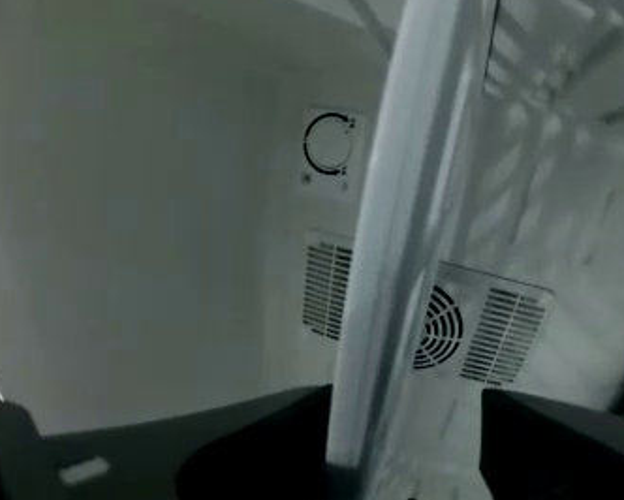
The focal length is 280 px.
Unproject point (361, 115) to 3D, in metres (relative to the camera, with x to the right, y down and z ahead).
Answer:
(0.028, -0.087, 0.173)

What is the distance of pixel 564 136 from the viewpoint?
0.11 m

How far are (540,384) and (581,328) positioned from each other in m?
0.06

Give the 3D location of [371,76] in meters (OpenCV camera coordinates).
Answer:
(0.032, -0.112, 0.163)

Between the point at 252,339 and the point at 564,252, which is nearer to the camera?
the point at 564,252

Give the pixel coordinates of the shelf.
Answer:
[436,117]

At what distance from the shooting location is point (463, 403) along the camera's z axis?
7.31 inches

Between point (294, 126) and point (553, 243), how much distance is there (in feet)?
0.63

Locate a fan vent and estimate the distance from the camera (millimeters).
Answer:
(446, 324), 177 millimeters

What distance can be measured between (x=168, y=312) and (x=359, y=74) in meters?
0.19

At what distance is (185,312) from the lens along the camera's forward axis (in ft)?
0.62

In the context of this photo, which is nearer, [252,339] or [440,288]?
[440,288]

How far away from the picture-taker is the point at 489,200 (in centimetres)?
14.6

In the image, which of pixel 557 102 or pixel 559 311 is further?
pixel 559 311

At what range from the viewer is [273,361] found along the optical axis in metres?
0.27

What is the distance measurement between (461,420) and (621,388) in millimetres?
136

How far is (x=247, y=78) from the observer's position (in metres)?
0.17

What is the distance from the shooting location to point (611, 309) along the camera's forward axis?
0.373 feet

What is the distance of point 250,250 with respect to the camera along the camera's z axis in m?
0.23
